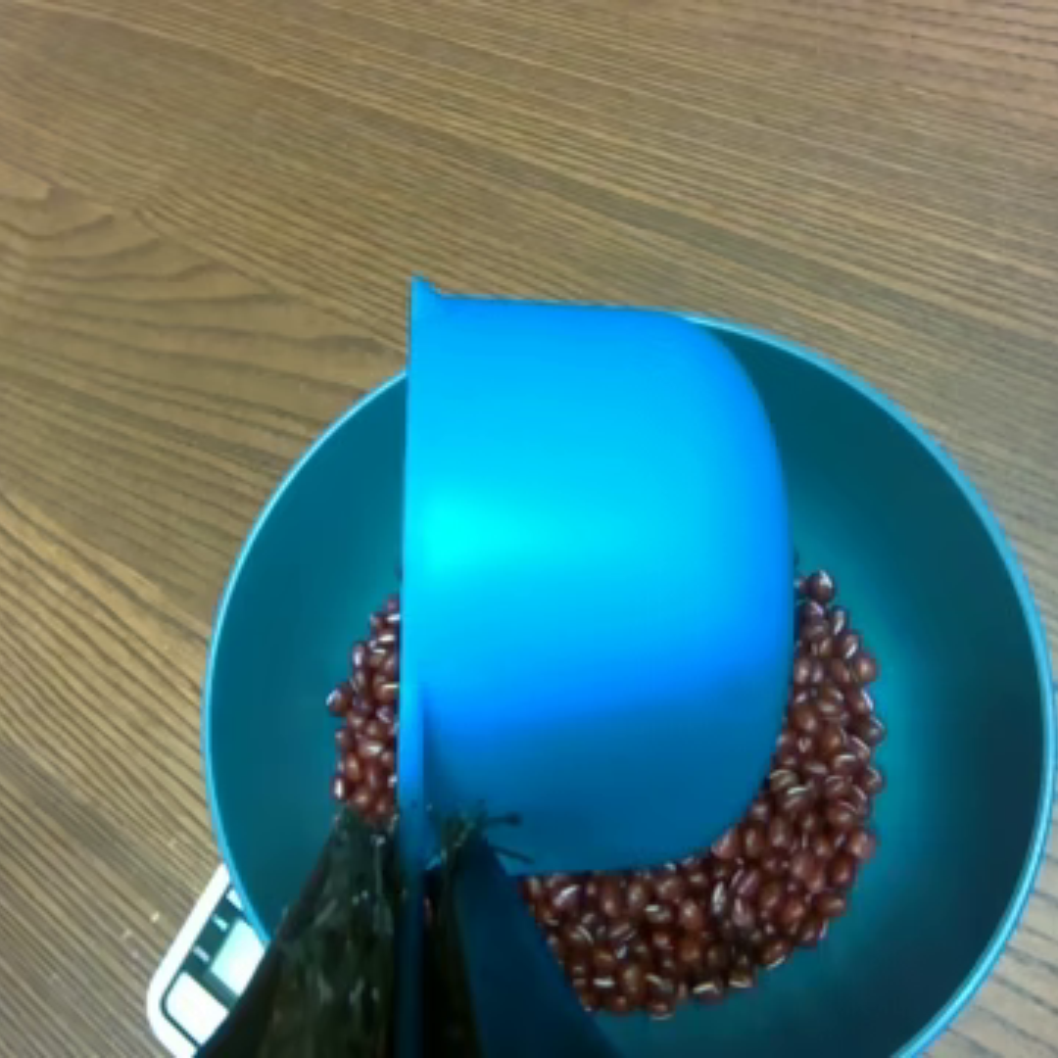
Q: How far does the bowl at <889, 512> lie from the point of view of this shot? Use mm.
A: 209
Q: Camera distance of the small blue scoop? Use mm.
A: 106
